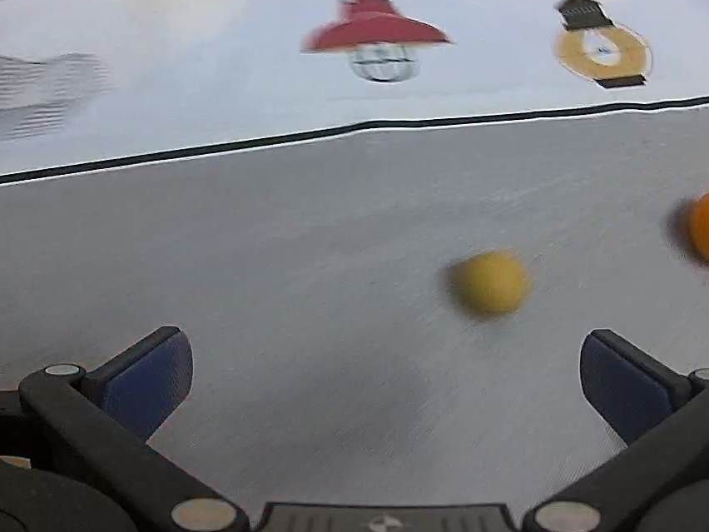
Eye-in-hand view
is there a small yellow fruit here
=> Yes
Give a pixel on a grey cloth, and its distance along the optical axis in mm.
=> [157, 295], 241 millimetres
